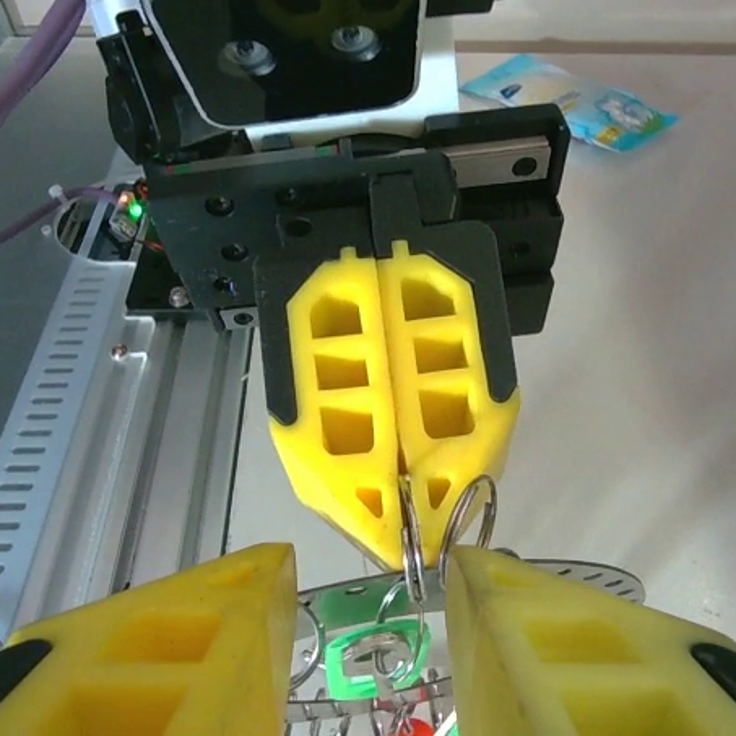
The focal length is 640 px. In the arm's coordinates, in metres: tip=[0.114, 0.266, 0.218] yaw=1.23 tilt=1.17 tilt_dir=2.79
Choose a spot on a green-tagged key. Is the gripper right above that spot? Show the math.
Green-tagged key: at (372, 663)
Going straight down, the gripper lands at: (367, 653)
Error right in the image ≈ 0.001 m
Error up in the image ≈ -0.001 m
Image right, in the arm's axes = (cos(yaw), sin(yaw)) = (cos(1.23), sin(1.23)) = (0.334, 0.942)
Image up, in the arm's axes = (-sin(yaw), cos(yaw)) = (-0.942, 0.334)
Move = error right × image right + error up × image up = 0.001 × (0.334, 0.942) + (-0.001) × (-0.942, 0.334) = (0.001, 0.001) m
New position = tip + move = (0.114, 0.266) + (0.001, 0.001) = (0.115, 0.267) m
Length of the move = √(0.001² + 0.001²) = 0.001 m
Lined up (within 0.02 m)? 0.001 < 0.02, so yes
